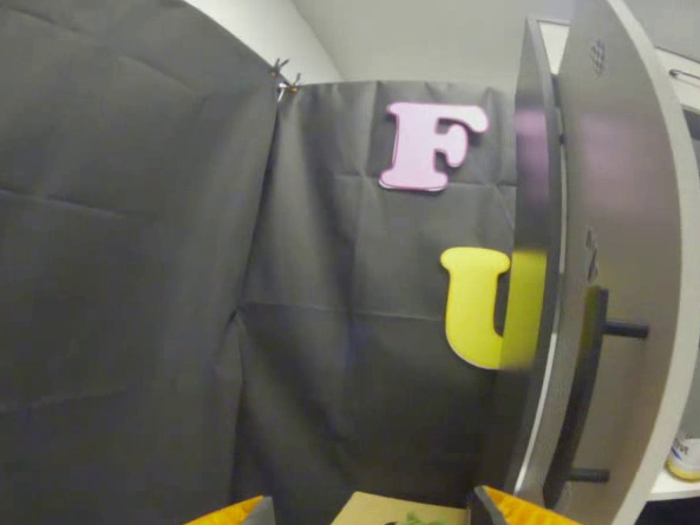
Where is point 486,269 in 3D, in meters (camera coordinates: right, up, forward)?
(0.335, -0.013, 0.883)

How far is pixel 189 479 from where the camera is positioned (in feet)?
2.346

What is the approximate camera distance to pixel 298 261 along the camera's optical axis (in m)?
0.995

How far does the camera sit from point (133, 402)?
2.091 feet

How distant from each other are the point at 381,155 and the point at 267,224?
392 millimetres

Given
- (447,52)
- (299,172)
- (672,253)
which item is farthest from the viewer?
(447,52)

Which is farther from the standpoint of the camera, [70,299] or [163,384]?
[163,384]

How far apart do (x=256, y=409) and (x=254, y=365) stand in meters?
0.145

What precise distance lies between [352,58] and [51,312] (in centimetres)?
261.3

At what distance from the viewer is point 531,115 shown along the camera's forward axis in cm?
50.8

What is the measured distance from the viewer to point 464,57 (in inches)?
81.27

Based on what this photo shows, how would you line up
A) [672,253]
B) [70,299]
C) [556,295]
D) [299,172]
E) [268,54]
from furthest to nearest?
[268,54], [299,172], [70,299], [556,295], [672,253]

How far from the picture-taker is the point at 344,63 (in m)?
2.432

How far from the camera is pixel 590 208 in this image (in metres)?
0.308

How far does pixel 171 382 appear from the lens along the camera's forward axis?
0.735 m

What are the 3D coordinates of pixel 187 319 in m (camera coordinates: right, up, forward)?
(-0.377, -0.137, 0.803)

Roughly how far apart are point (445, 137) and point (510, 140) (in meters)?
0.186

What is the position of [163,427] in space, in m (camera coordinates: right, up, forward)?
(-0.424, -0.397, 0.688)

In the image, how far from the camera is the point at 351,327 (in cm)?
94.8

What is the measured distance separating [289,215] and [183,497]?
2.920 feet

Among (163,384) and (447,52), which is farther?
(447,52)

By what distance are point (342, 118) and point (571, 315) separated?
0.985m

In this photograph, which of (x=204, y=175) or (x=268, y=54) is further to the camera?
(x=268, y=54)
